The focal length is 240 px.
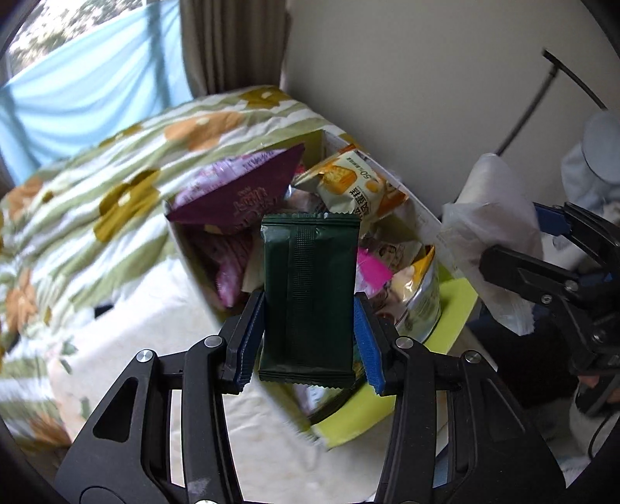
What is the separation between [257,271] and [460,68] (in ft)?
2.508

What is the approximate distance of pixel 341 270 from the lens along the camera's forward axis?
113 mm

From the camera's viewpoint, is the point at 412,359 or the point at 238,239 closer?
the point at 412,359

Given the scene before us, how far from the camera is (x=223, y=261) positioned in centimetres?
26.2

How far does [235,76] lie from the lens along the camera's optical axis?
1058mm

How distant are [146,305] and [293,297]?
0.991ft

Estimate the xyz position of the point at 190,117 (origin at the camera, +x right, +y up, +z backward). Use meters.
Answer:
(-0.485, 0.495, -0.796)

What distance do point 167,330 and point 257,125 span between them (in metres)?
0.787

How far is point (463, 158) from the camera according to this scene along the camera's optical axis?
0.617 metres

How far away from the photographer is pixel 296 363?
105 mm

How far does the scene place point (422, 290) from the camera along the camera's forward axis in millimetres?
209

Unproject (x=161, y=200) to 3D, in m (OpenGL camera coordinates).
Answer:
(-0.426, 0.111, -0.587)

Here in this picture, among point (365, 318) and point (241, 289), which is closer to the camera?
point (365, 318)

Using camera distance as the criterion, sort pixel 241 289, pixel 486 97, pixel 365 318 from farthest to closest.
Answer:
1. pixel 486 97
2. pixel 241 289
3. pixel 365 318

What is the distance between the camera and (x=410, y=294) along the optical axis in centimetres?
21.2

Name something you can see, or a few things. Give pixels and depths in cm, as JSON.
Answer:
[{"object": "purple pouch", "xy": [248, 194], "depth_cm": 21.4}, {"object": "dark green packet", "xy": [309, 295], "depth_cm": 11.1}, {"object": "foil-edged bag", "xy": [421, 279], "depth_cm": 21.3}, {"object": "yellow cracker bag", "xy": [349, 186], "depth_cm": 24.9}]

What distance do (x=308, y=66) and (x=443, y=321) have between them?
3.981 feet

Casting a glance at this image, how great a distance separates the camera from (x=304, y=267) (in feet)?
0.367
